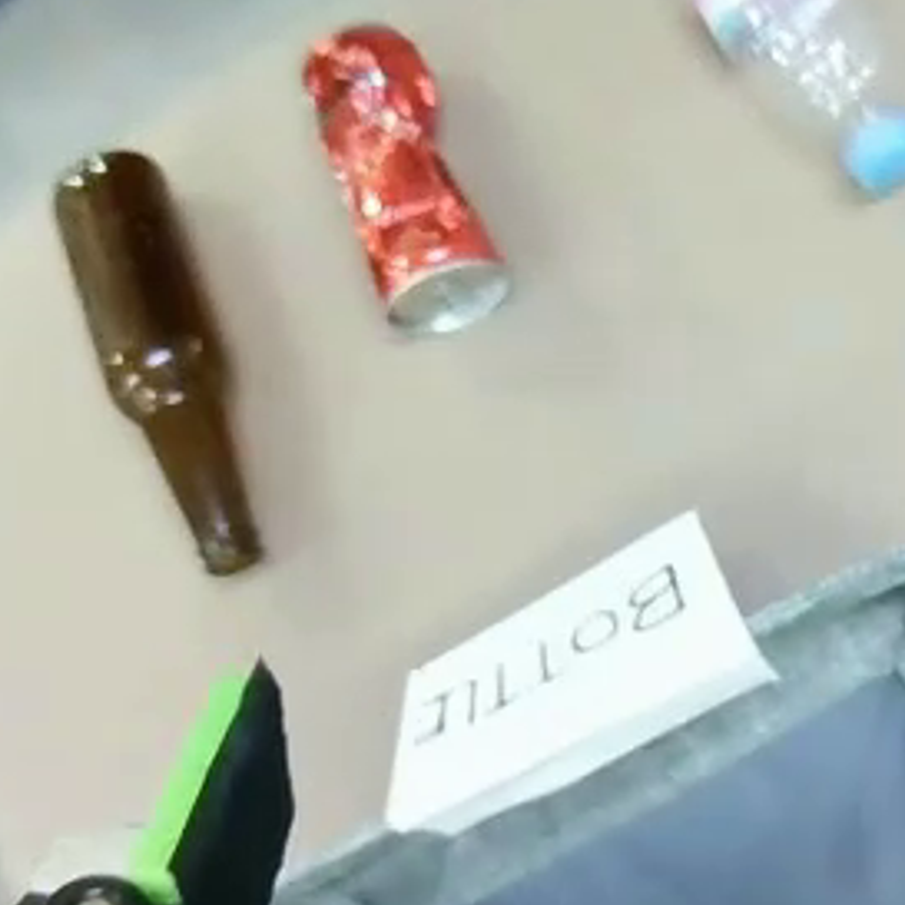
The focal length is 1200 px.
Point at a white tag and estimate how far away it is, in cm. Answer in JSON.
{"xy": [641, 644], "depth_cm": 38.4}
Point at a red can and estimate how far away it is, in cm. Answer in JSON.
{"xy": [442, 280], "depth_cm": 47.4}
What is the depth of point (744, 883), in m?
0.424
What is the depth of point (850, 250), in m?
0.468
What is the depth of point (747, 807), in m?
0.429
